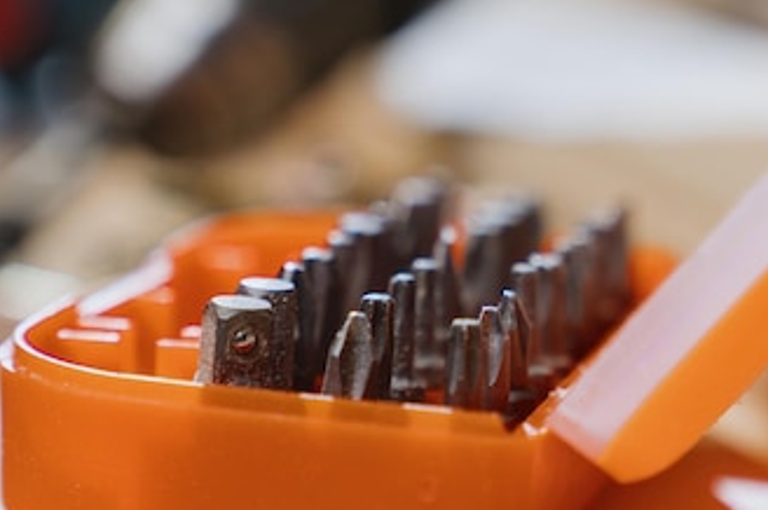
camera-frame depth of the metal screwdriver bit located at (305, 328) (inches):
8.7
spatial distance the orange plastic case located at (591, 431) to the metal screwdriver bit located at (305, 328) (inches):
1.3
